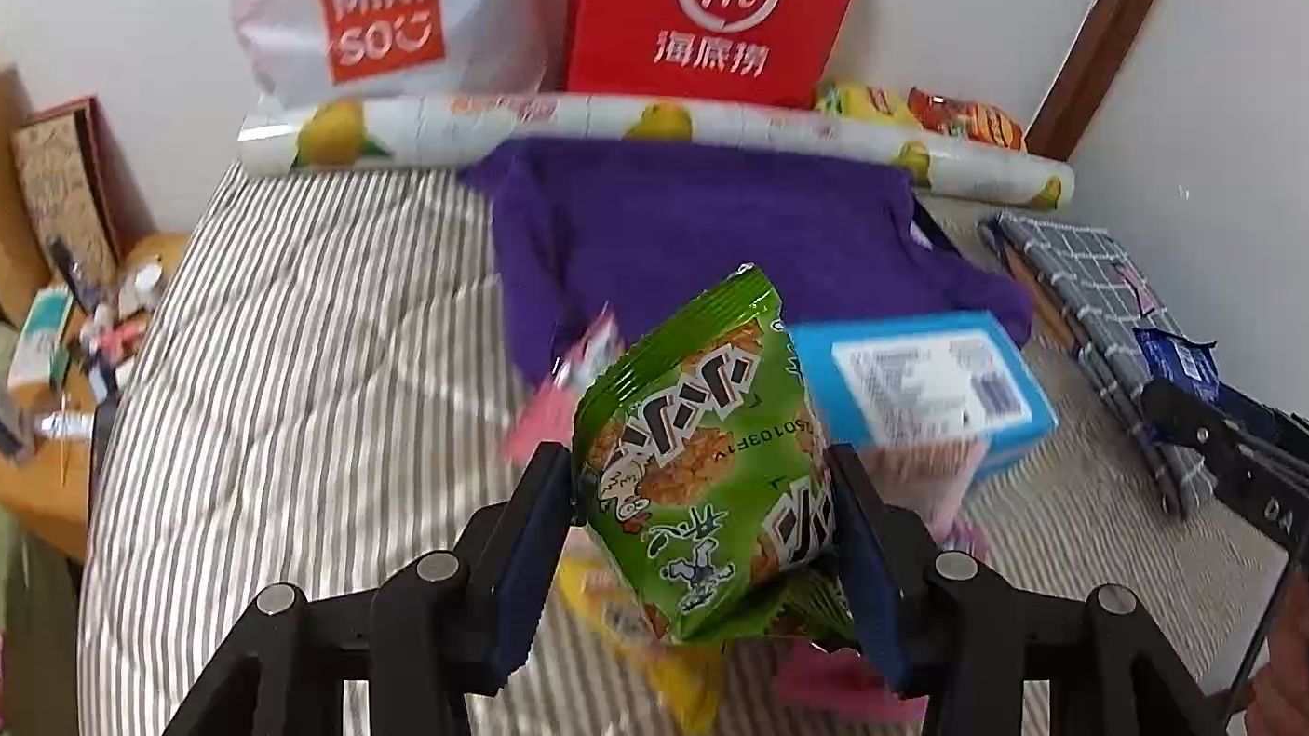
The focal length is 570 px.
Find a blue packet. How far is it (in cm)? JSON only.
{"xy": [1178, 359], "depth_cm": 18.9}
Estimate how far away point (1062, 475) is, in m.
0.32
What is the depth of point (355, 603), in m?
0.07
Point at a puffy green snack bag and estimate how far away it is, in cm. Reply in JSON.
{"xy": [702, 485], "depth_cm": 9.4}
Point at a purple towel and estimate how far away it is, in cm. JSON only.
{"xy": [629, 224], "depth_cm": 39.4}
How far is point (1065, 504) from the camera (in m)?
0.30
